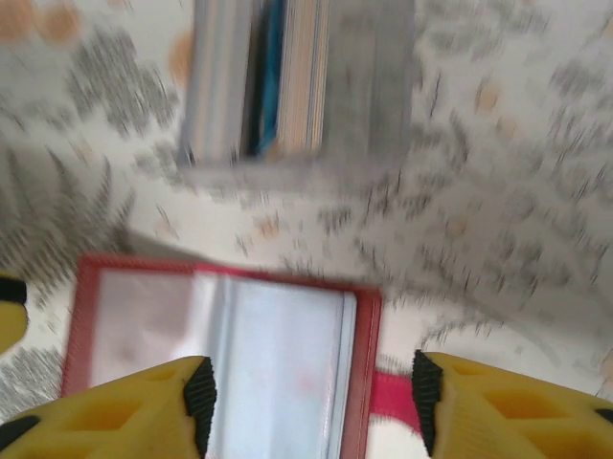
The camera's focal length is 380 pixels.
Relative to the gripper, how far over to the left or right is the cards at 286,86 in cm? -> left: 0.9 centimetres
As seen by the hand camera, should the hand move up or down to line up on the cards at 286,86? -> up
How far forward of the tool tip is the cards at 286,86, along the tool axis in cm? -> 7.7 centimetres
